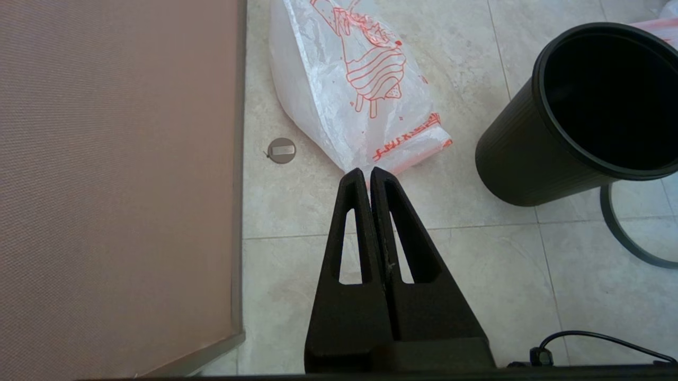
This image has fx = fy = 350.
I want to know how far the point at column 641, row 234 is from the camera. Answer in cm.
71.5cm.
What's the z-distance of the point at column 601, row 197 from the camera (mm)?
732mm.
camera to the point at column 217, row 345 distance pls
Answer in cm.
49.5cm.
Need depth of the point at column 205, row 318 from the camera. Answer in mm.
478mm.
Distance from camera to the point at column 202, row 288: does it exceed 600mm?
No.
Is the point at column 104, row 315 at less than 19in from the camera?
Yes.
